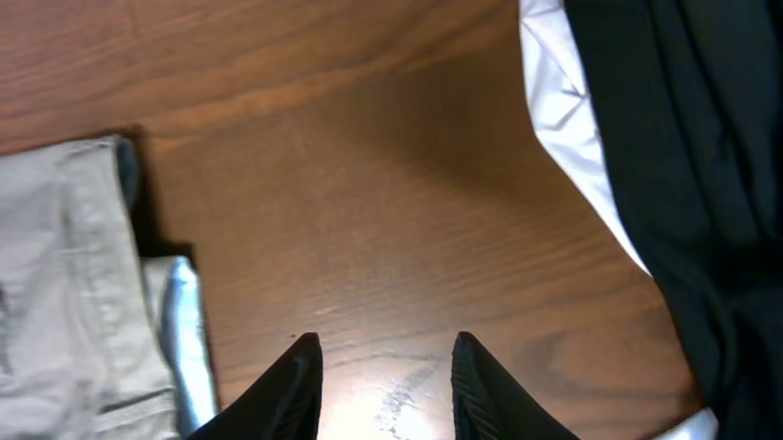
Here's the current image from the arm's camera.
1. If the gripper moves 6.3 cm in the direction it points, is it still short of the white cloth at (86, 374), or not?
Yes.
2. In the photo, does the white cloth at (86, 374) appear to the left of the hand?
Yes.
